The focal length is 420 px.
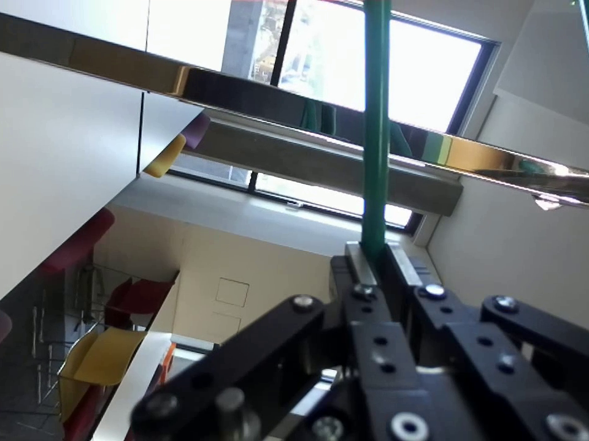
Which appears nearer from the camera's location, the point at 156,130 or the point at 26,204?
the point at 26,204

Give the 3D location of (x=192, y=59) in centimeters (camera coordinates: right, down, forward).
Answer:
(-55.0, -87.6, 226.8)

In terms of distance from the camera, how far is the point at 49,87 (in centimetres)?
103.9

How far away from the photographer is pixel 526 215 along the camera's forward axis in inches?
94.87

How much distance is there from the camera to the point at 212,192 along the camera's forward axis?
3838 millimetres

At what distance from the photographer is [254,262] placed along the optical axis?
3428 mm

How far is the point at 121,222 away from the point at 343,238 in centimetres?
184.5

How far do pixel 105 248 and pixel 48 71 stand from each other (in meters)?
2.686

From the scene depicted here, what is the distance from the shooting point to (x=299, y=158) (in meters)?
3.411

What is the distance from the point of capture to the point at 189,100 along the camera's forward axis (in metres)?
0.296

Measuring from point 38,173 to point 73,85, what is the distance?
0.264 meters

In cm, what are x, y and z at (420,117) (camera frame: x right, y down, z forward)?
(107.5, -88.3, 358.7)

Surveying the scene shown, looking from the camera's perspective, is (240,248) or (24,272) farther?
(240,248)

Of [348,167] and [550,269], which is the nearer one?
[550,269]

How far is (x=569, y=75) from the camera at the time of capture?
1806 millimetres

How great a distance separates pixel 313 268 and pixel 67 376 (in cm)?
185.3

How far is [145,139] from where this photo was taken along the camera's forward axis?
1849 mm
